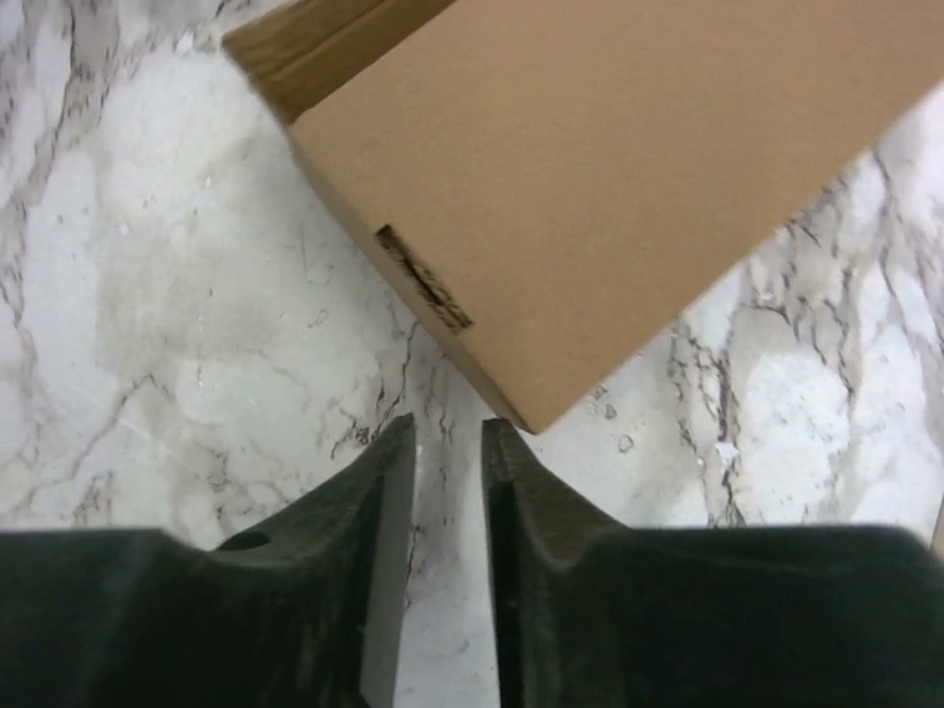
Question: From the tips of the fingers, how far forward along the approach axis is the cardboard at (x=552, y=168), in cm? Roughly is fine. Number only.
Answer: 4

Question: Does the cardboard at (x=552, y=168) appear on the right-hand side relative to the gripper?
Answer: Yes.

